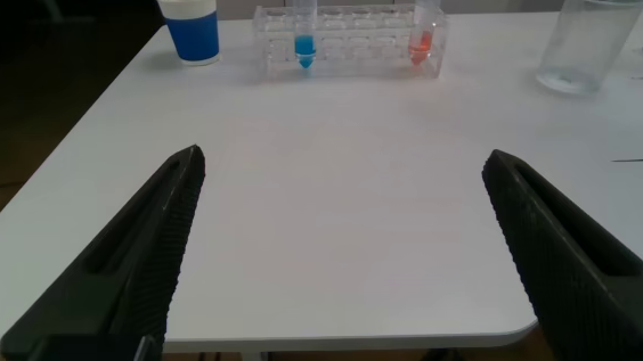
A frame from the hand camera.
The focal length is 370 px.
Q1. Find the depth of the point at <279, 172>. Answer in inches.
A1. approx. 13.6 in

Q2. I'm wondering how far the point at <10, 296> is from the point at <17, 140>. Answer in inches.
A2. approx. 75.5 in

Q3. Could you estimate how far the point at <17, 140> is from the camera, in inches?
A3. approx. 66.5 in

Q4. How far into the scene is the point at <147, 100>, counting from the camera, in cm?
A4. approx. 44.6 cm

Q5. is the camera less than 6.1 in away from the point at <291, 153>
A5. no

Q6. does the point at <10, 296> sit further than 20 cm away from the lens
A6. yes

